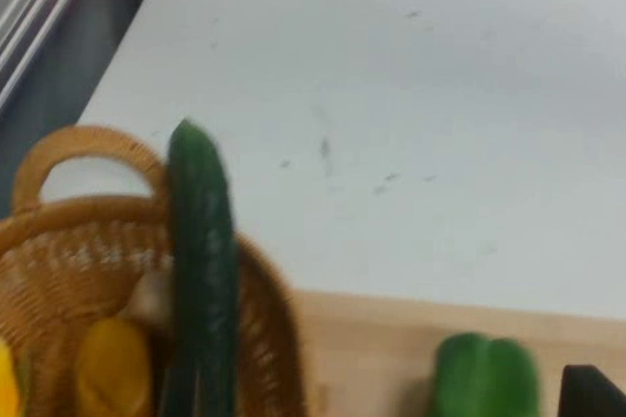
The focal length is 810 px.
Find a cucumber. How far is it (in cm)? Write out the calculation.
Pixel: (205, 286)
Edges: (173, 295), (238, 293)
Apparent span = √((238 − 173)² + (295 − 293)²) = 65 px
True span ≈ 3.7 cm
Depth = focal length × true span / apparent span = 810 × 3.7 / 65 = 46.1 cm
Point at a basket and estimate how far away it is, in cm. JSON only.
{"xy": [59, 266], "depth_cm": 55.0}
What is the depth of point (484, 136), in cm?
63.6
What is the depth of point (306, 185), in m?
0.623
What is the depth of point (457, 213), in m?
0.598
